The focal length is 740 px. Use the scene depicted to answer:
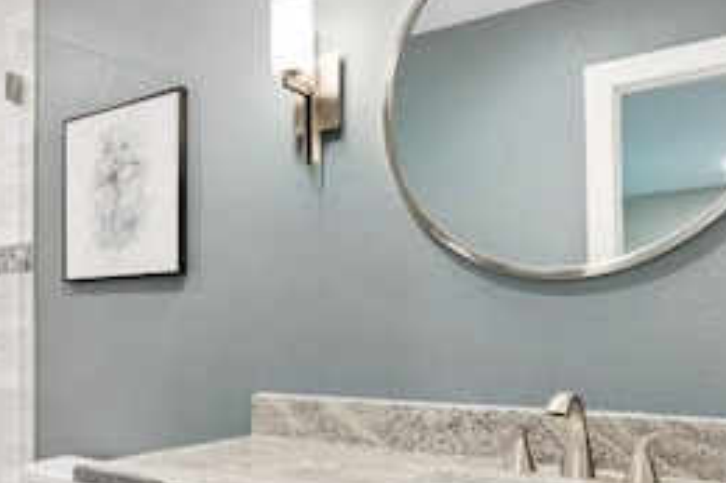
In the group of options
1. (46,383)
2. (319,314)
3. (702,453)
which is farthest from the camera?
(46,383)

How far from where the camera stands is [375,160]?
1.75 meters

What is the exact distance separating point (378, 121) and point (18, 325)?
142 cm

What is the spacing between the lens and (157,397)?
2.01m

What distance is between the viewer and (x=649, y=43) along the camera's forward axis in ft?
4.92

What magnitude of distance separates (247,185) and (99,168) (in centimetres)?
57

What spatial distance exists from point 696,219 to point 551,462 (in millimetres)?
501

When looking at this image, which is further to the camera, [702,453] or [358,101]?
[358,101]

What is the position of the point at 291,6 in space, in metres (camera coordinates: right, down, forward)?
(-0.18, -0.53, 1.78)

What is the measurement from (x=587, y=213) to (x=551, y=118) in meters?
0.20

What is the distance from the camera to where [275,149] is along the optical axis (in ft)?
6.22

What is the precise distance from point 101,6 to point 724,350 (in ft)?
6.35

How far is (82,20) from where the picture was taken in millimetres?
2340

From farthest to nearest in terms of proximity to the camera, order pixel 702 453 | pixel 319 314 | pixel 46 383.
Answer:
pixel 46 383 → pixel 319 314 → pixel 702 453

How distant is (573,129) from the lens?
1.54 m

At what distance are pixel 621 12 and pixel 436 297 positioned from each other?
2.07 feet

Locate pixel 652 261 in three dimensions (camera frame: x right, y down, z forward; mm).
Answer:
(508, 47, 1446)

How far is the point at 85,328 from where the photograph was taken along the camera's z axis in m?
2.19

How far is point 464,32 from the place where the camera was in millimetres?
1676

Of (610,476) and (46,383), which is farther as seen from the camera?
(46,383)

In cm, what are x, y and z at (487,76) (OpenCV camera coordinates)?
(24, -33, 164)

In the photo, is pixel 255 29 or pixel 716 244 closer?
pixel 716 244

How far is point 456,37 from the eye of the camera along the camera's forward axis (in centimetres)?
168
